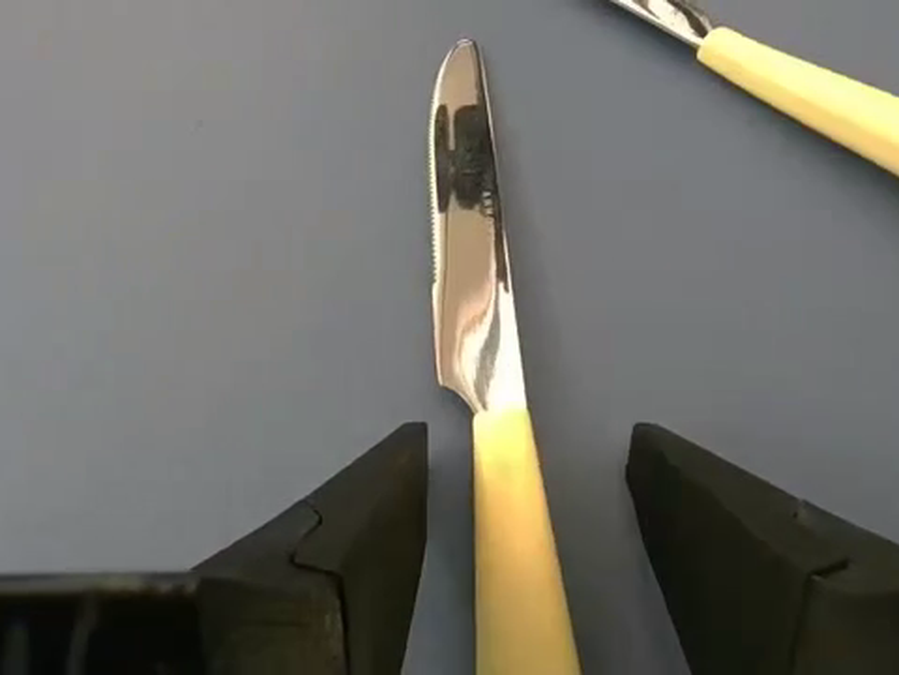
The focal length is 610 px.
offset from gripper axis to the blade at column 478, row 355: Left by 1.0 centimetres; up by 1.7 centimetres.
wrist-cam gripper alignment to the pale yellow-handled knife at column 523, row 625: Left by 0.4 centimetres; down by 0.9 centimetres.
